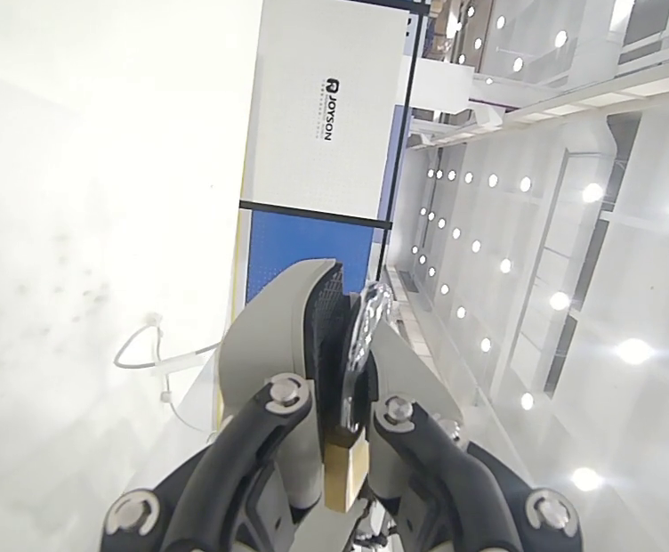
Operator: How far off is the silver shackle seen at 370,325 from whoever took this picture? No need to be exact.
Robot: 5 inches
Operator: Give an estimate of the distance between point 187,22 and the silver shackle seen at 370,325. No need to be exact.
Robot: 14 inches
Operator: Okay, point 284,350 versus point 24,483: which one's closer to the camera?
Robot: point 284,350
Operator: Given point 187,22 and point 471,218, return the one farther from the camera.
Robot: point 471,218
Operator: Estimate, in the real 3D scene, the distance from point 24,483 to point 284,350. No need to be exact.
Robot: 10 inches
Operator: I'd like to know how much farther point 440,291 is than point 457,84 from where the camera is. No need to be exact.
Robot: 81 inches
